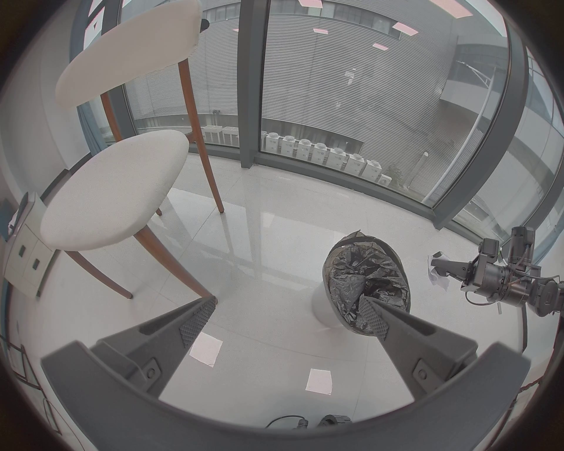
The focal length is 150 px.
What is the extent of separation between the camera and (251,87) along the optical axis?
596mm

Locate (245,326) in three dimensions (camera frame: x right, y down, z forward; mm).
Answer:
(-122, 325, 431)

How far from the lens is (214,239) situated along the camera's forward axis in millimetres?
613

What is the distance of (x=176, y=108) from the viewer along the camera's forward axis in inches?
31.00

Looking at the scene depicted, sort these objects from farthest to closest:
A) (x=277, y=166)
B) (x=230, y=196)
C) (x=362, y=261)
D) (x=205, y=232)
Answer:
(x=277, y=166) → (x=230, y=196) → (x=205, y=232) → (x=362, y=261)

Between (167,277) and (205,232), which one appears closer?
(167,277)

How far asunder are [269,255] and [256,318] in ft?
0.792

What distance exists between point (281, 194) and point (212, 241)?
43.0 centimetres

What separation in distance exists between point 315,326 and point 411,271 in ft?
1.854

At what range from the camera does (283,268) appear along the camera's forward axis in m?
0.573

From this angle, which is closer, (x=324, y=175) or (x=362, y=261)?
(x=362, y=261)

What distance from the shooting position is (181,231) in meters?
0.616

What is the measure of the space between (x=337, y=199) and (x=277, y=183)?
36.2 centimetres

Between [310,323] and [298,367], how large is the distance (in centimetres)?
15.0

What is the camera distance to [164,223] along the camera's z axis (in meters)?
0.626

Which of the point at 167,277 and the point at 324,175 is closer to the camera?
the point at 167,277

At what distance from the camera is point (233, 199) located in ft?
2.513

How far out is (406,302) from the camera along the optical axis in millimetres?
286

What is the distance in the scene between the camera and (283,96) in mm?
687

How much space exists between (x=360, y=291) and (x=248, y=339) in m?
0.365

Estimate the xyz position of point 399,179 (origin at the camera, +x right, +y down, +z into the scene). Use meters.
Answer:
(0.787, -0.312, 0.851)

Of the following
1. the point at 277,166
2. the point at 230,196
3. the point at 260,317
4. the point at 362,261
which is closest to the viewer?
the point at 362,261

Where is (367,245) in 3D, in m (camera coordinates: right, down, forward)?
(0.224, 0.051, 0.374)
